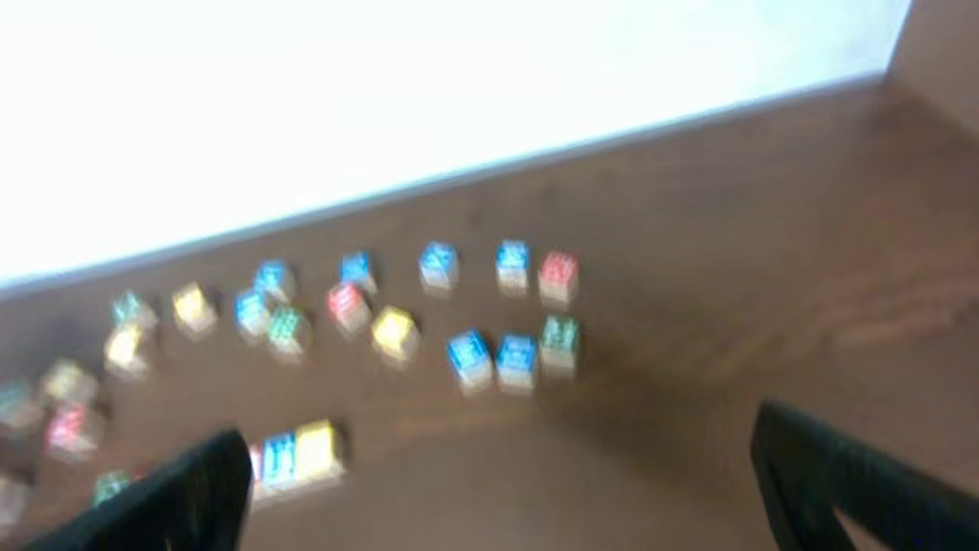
Which way is the blue-edged block at (280, 444), left or right of the gripper jaws?
Answer: Left.
Which way is the blue-printed cube at (470, 358), left or right of the gripper jaws?
Answer: Left.
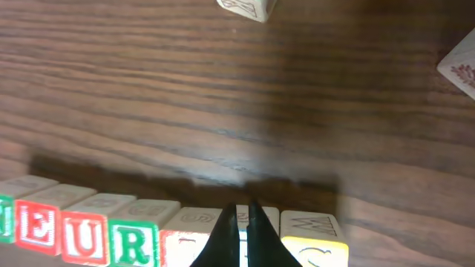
Which way is the green block at (134, 244), left or right of the gripper jaws?
Answer: Left.
Which way is the yellow-faced cube at (312, 238), left or right of the gripper jaws?
Answer: Right.
